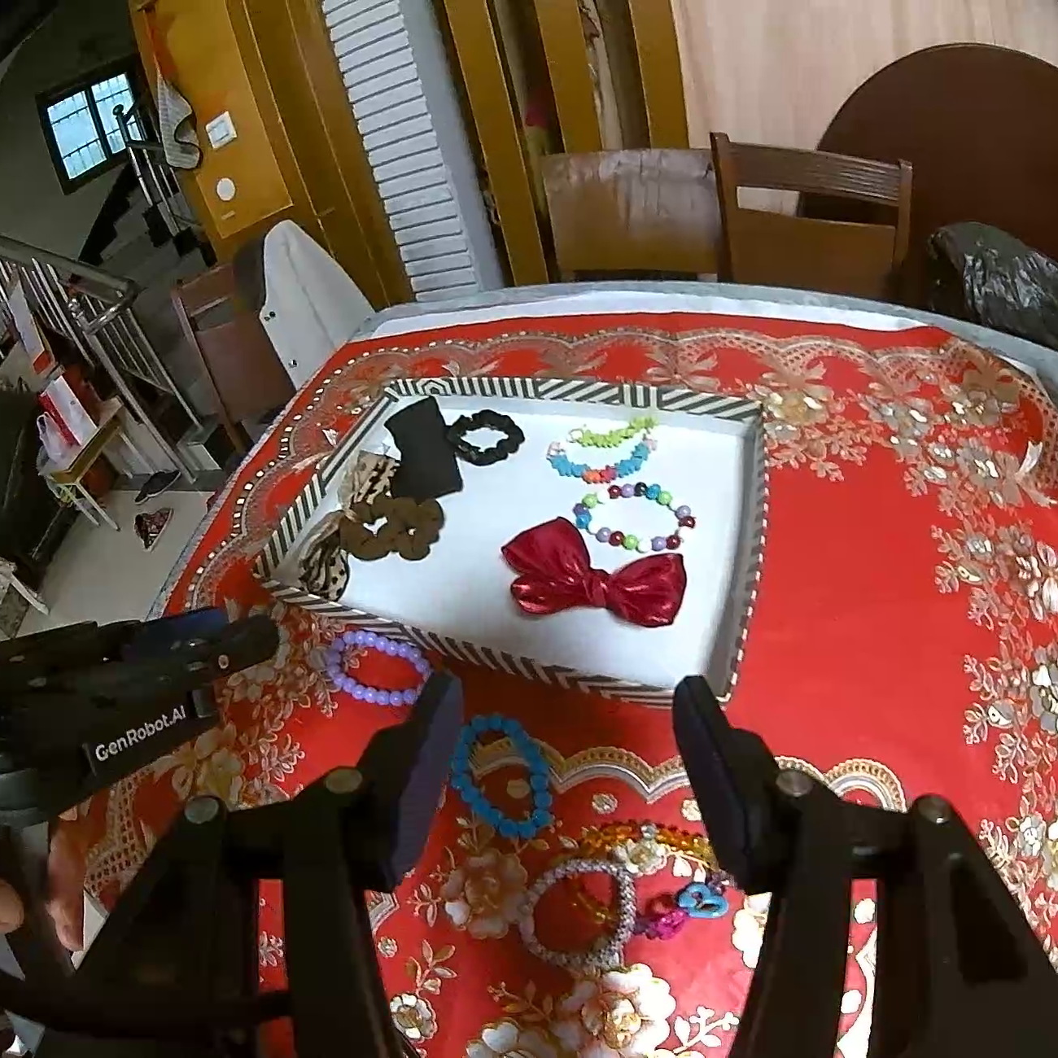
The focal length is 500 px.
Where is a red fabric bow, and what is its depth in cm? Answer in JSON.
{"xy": [646, 592], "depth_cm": 28.0}
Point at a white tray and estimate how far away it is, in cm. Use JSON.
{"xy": [452, 604], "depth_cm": 31.4}
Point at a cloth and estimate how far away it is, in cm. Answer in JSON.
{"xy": [912, 655], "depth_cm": 24.0}
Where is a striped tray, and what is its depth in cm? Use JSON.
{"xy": [718, 637], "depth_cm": 27.0}
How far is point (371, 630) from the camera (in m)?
0.30
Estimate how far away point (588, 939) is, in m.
0.19
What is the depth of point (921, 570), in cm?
27.1
